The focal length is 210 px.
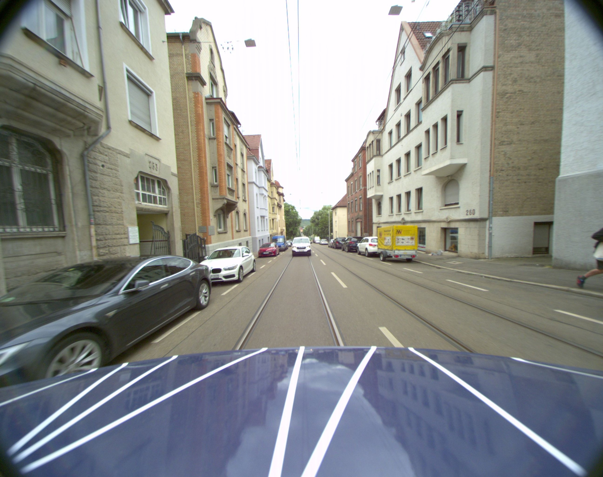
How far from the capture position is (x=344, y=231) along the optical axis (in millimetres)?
52482

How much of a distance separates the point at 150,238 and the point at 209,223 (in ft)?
13.4

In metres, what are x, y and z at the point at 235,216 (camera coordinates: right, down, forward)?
(-6.15, -2.23, 19.44)

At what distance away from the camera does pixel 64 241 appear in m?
5.54

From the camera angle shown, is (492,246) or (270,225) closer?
(492,246)

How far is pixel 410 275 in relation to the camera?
28.8ft

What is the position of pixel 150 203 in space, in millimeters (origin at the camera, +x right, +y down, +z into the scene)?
(-6398, -1561, 8913)

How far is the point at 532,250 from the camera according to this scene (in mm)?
10685

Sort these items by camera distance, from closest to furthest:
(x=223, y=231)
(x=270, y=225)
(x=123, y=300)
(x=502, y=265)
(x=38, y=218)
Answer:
(x=123, y=300)
(x=38, y=218)
(x=502, y=265)
(x=223, y=231)
(x=270, y=225)

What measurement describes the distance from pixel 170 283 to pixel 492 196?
13762 mm

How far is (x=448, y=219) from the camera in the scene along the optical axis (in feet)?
41.7

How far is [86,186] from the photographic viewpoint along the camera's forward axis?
6016 mm

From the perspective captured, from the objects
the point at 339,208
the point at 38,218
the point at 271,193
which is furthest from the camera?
the point at 339,208

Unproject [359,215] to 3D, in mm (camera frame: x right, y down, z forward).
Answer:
(8794, -3921, 32721)

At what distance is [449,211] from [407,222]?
5.08m

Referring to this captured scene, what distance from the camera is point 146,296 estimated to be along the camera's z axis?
3419mm

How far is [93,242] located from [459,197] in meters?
16.4

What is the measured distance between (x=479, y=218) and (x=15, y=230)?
650 inches

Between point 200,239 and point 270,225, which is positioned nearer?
point 200,239

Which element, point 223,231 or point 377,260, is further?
point 223,231

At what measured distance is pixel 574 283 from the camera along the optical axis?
5349 millimetres

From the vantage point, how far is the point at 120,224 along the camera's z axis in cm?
713

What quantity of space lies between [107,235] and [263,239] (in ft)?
85.3
